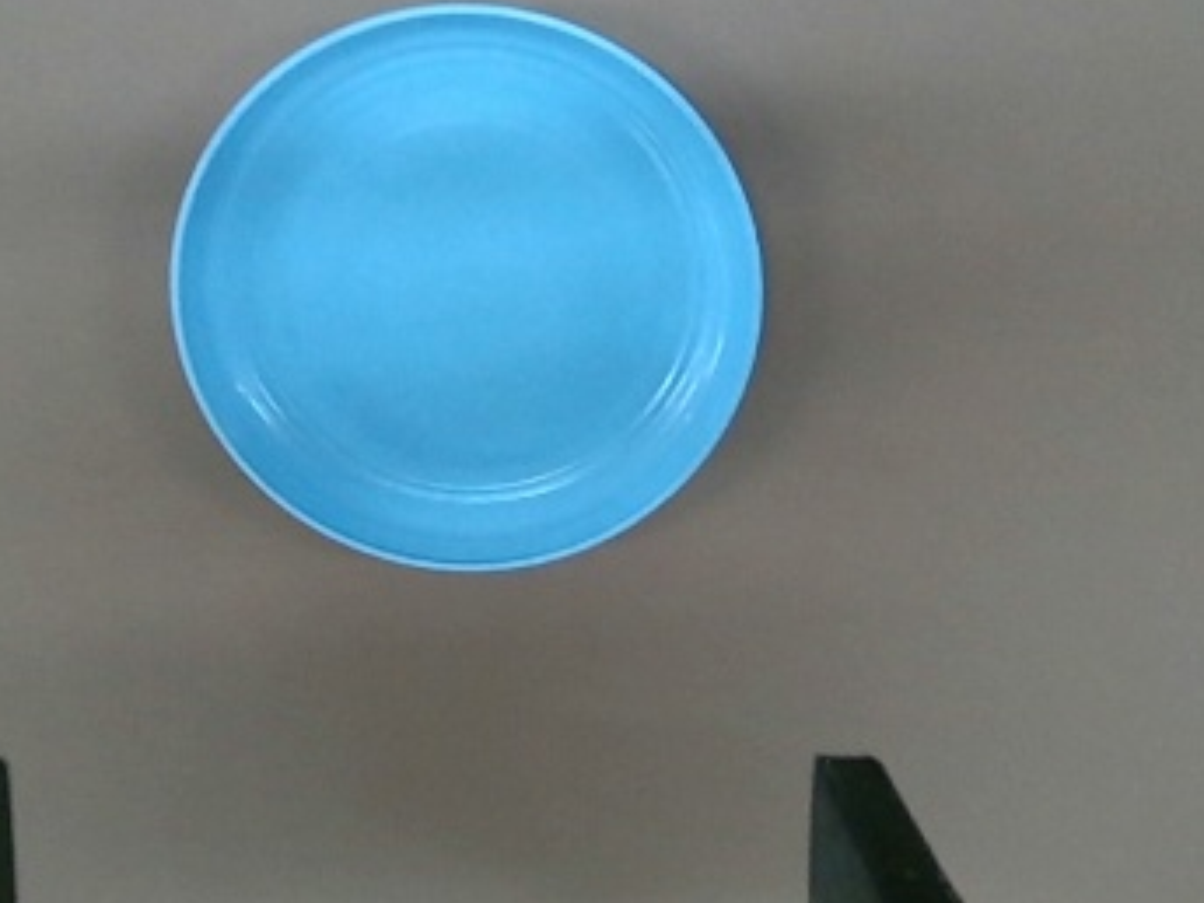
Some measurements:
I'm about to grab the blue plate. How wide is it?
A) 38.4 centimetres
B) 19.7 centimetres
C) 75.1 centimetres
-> B
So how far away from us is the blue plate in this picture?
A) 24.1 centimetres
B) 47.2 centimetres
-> B
